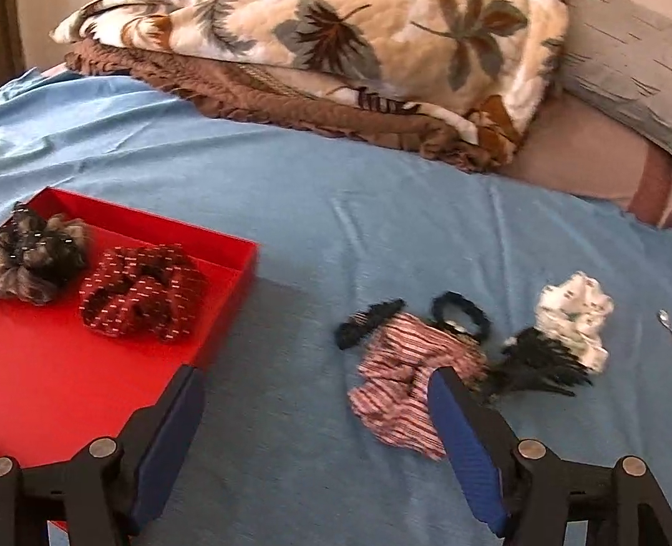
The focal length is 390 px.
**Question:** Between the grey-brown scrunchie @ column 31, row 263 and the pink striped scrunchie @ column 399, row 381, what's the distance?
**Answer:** about 277mm

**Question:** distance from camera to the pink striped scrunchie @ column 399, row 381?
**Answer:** about 230mm

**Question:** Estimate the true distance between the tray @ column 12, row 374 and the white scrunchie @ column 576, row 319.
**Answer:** about 454mm

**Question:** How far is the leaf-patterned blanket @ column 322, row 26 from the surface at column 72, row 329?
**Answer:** about 432mm

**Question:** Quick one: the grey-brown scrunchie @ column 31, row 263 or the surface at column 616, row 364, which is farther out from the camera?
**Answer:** the surface at column 616, row 364

